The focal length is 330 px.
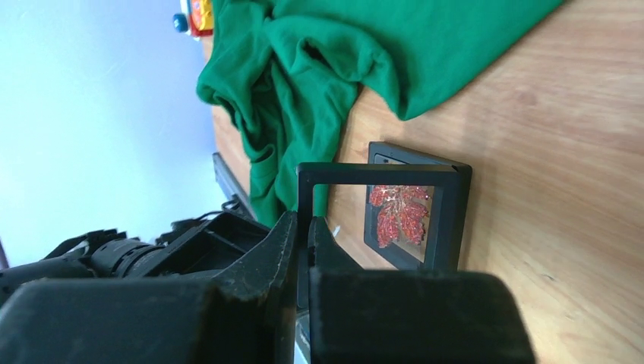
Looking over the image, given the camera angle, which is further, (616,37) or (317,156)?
(317,156)

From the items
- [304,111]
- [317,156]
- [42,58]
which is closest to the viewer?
[317,156]

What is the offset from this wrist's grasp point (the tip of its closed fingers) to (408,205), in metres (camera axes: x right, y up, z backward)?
(0.051, 0.005, -0.014)

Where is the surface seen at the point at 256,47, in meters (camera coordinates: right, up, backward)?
(-0.060, 0.127, -0.311)

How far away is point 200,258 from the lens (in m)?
0.220

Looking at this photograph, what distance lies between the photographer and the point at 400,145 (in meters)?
0.191

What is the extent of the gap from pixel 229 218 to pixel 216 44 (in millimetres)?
216

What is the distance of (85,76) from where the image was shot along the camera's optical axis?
2.110 ft

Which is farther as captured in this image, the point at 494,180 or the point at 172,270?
the point at 172,270

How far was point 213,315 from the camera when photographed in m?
0.038

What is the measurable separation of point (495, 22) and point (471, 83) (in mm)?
26

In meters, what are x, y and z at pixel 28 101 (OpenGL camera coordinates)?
(-0.555, 0.151, -0.617)

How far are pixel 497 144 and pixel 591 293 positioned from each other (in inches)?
2.49

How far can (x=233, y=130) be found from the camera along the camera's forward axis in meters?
0.577

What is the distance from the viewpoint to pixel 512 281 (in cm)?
14.2

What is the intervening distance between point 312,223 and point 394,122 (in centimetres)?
9.4

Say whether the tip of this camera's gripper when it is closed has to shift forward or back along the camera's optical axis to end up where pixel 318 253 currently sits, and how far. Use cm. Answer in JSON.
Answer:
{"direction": "back", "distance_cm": 5.5}

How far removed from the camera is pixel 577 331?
122 millimetres

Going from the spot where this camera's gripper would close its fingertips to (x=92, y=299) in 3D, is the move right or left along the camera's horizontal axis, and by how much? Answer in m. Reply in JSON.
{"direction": "left", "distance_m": 0.017}

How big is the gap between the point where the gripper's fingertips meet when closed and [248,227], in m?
0.096

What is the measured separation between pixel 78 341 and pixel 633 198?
0.138 m

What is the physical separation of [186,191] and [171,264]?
67.0 centimetres

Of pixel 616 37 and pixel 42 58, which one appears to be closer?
pixel 616 37

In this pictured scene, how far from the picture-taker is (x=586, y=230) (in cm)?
11.2

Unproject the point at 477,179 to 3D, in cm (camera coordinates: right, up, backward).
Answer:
(7.3, 0.0, -14.9)

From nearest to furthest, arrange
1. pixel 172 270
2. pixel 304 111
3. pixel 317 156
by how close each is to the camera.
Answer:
pixel 172 270 → pixel 317 156 → pixel 304 111

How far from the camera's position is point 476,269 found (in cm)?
15.9
